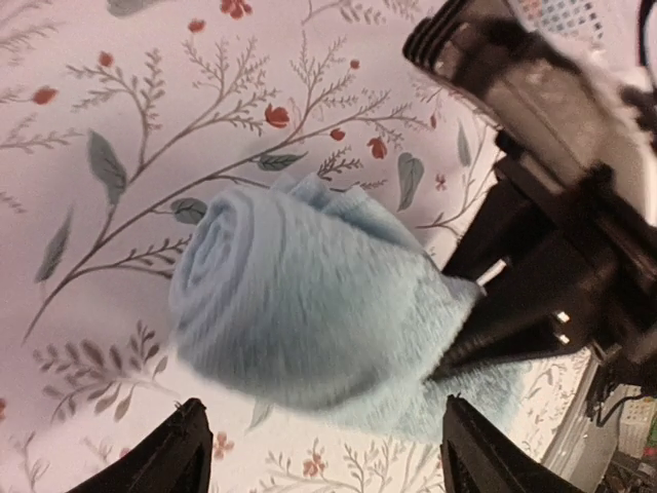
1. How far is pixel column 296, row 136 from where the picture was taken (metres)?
Maybe 0.148 metres.
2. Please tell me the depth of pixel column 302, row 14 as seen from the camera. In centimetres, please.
It's roughly 15.2 centimetres from the lens.
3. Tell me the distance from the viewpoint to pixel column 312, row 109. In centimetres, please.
Depth: 15.3 centimetres.
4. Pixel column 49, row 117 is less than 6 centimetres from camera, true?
no
